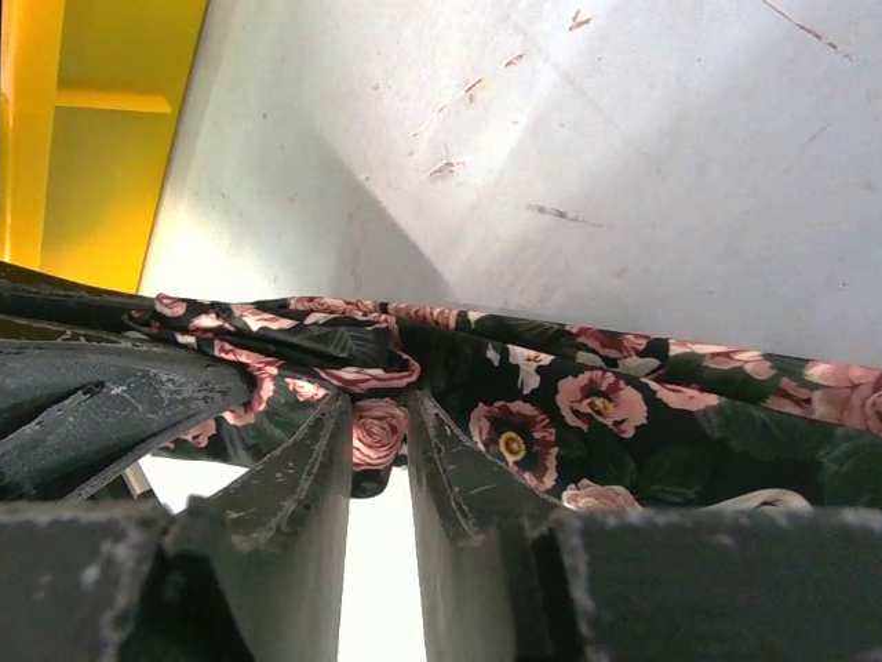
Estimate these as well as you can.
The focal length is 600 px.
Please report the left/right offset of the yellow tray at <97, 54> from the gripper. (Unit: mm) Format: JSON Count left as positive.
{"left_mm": 84}
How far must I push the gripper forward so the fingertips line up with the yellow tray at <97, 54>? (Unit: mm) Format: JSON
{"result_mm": 96}
